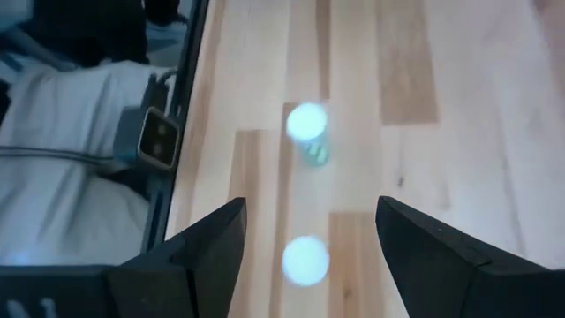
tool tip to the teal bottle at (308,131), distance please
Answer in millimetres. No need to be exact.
86 millimetres
